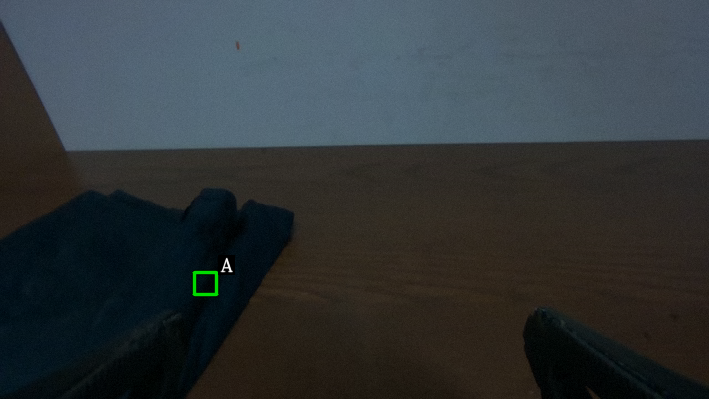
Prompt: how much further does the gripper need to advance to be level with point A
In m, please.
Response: about 0.159 meters

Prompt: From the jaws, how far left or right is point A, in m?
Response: left: 0.121 meters

